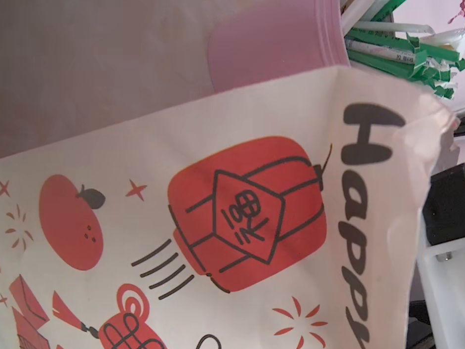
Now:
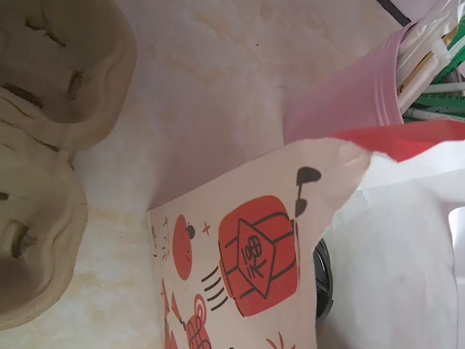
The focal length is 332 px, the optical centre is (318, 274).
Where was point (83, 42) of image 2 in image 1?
out of view
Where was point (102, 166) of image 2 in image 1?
out of view
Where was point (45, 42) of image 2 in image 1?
out of view
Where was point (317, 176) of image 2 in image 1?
moved
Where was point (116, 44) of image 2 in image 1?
out of view
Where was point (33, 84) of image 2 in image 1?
out of view
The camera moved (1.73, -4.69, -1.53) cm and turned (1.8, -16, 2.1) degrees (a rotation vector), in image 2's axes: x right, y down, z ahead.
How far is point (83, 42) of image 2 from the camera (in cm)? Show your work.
In image 1: out of view, so can't triangulate
Depth by eye ≈ 23.2 cm
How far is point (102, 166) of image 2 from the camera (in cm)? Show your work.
In image 1: out of view, so can't triangulate
Depth by eye ≈ 27.0 cm
